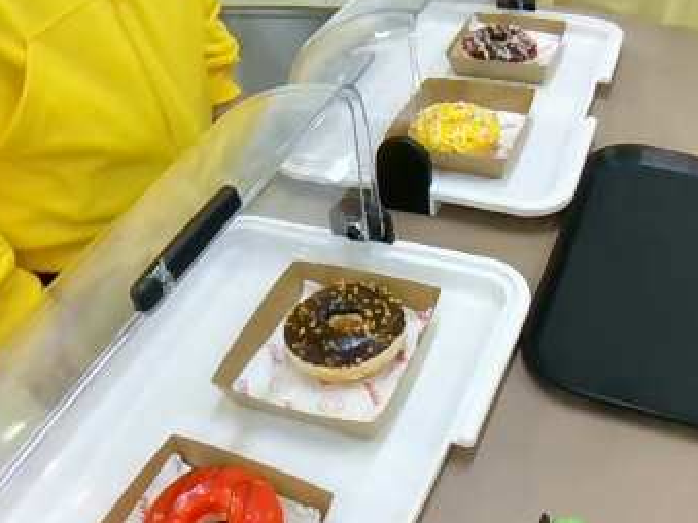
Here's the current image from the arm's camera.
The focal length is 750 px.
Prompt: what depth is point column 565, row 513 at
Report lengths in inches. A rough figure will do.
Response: 18

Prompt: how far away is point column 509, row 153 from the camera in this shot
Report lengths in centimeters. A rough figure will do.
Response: 74

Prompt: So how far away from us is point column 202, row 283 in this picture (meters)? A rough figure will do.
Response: 0.66

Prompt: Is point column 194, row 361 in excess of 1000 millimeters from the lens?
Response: no

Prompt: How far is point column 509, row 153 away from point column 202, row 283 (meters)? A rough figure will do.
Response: 0.33

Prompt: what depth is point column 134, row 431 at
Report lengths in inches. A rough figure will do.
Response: 21

